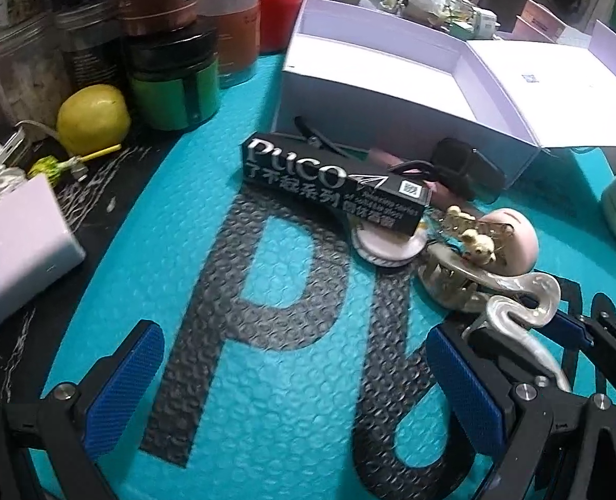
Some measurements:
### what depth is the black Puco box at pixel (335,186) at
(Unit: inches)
About 7.1 in.

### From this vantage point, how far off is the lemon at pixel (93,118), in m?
About 0.167 m.

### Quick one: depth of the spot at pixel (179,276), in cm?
About 16.3 cm.

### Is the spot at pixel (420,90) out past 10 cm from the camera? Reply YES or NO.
YES.

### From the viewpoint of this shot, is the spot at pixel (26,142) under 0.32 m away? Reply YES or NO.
YES.

